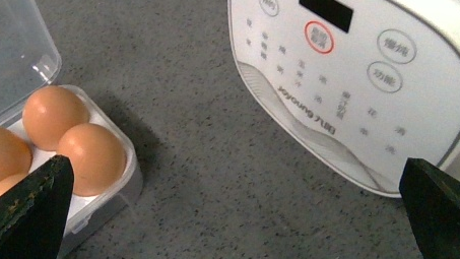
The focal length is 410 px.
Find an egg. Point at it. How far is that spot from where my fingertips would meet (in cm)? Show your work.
Where the fingertips would meet: pixel (228, 169), depth ≈ 10.0 cm
Egg: pixel (52, 111), depth ≈ 26.1 cm
Ahead = object depth − fingertip depth = 26.1 − 10.0 = 16.1 cm
Right of the fingertips ≈ -10.1 cm
Down from the fingertips ≈ -0.1 cm
Distance = √(ahead² + right² + down²) = √(16.1² + (-10.1)² + (-0.1)²) = 19.0 cm
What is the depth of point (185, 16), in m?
0.39
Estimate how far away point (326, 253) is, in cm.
23.5
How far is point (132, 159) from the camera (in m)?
0.25
